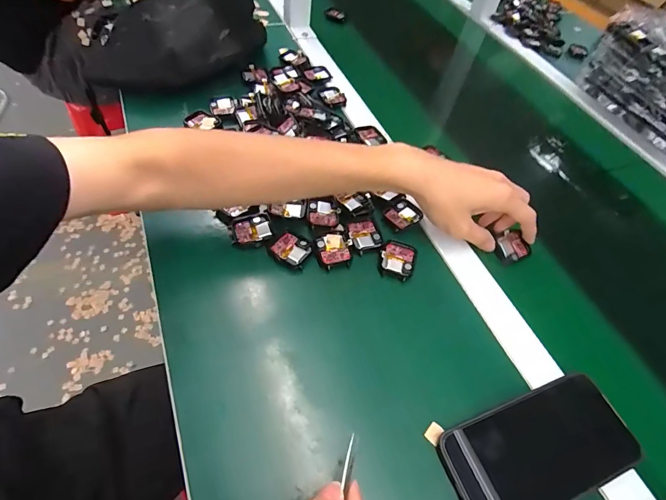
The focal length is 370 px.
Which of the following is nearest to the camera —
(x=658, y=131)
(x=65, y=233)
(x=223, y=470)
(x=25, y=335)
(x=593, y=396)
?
(x=223, y=470)

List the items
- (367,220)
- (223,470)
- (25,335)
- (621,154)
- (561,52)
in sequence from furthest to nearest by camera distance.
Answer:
(25,335)
(561,52)
(621,154)
(367,220)
(223,470)

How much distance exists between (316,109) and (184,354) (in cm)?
35.5

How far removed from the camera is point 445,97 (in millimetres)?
1030

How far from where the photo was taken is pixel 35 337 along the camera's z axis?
40.81 inches

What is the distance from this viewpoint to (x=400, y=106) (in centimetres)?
101.8

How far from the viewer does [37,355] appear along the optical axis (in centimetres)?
100.6

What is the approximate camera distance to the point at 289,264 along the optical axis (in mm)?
383

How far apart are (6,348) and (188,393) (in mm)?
1060

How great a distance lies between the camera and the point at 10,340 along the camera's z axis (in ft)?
3.375

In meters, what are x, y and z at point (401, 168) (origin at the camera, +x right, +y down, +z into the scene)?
(0.065, -0.077, 0.347)

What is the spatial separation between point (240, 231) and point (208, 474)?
0.225m

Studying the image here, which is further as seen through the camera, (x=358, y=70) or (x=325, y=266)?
(x=358, y=70)

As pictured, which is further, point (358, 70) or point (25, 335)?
point (25, 335)

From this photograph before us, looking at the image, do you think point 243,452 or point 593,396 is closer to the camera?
point 243,452

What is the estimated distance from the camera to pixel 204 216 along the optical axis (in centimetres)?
41.4

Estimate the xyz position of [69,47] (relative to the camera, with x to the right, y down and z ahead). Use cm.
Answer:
(-61.7, -47.2, 86.4)

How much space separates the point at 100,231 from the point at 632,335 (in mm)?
1539

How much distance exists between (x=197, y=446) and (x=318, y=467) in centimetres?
9.8

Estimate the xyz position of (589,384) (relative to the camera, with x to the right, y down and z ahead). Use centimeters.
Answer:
(23.2, 12.2, 33.1)

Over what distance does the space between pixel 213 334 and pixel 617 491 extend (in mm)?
379

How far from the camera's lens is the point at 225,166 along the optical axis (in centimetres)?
32.6

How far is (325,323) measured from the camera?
367mm
